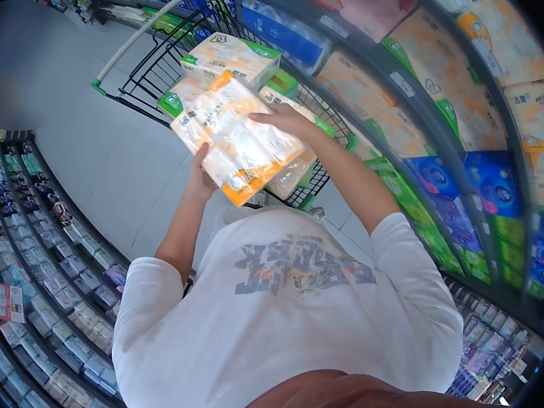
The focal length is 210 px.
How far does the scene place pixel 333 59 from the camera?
0.628 m

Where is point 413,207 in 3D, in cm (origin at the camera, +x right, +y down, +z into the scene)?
(99.0, 2.2, 122.2)

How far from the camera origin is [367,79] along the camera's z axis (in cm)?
60.2

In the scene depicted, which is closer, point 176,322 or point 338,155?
point 176,322

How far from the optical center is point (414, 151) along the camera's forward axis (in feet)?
2.506

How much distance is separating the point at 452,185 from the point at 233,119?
935mm

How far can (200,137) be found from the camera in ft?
1.457

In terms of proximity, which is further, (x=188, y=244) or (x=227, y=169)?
(x=227, y=169)

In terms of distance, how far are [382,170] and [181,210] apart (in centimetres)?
116.6

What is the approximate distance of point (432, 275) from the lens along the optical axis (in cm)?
20.6

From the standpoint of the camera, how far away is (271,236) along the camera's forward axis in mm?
348

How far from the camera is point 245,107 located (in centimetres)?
43.0

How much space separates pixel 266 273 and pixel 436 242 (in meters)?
1.669

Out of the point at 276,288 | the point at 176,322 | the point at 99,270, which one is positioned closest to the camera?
the point at 176,322

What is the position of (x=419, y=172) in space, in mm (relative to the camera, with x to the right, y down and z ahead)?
(755, -163, 868)

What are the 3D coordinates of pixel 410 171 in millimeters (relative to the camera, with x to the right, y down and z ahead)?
(734, -174, 923)

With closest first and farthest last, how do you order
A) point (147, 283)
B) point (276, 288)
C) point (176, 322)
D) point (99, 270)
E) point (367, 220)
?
point (176, 322) < point (276, 288) < point (147, 283) < point (367, 220) < point (99, 270)

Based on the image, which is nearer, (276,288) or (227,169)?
(276,288)

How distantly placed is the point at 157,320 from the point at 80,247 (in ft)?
5.179

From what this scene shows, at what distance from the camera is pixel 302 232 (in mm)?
353

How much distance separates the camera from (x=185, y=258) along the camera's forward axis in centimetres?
38.6

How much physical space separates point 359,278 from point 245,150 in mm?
337

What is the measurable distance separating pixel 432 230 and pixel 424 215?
189 mm
